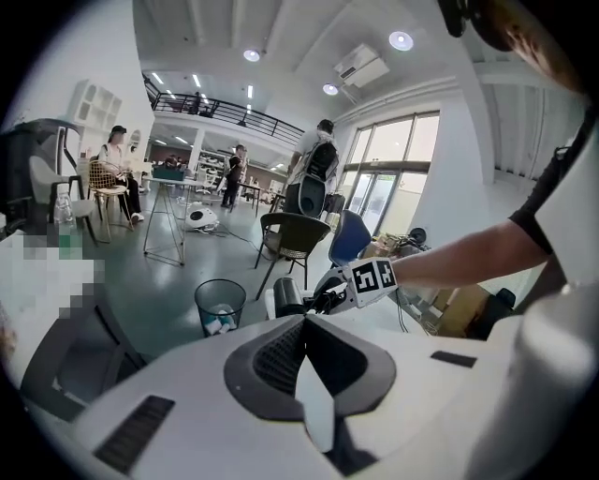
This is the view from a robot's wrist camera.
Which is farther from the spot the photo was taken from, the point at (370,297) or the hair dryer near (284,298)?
hair dryer near (284,298)
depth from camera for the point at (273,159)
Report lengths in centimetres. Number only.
588
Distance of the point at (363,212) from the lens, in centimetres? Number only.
409
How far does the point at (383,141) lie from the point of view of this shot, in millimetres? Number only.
3562
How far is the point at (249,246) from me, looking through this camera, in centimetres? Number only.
180
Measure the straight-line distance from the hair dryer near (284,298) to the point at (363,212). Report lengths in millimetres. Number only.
4351
